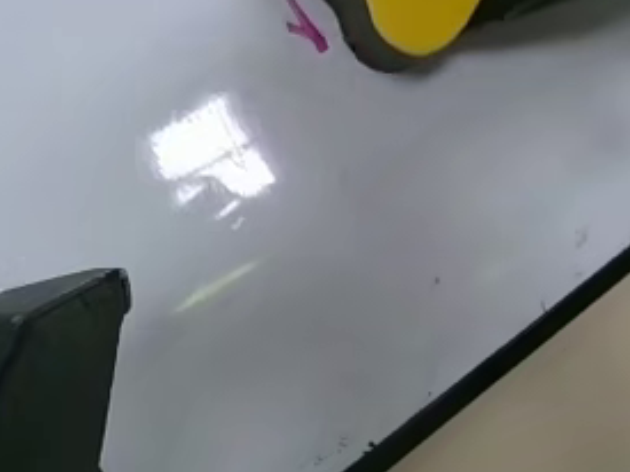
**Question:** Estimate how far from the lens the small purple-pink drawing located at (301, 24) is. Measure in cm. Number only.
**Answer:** 17

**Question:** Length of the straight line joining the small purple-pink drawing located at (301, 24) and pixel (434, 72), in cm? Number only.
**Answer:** 3

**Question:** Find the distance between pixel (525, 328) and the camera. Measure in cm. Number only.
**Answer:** 17

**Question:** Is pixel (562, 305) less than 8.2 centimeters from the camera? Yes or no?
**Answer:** no

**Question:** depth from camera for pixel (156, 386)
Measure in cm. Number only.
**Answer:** 15

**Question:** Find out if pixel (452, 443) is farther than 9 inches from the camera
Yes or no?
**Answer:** no

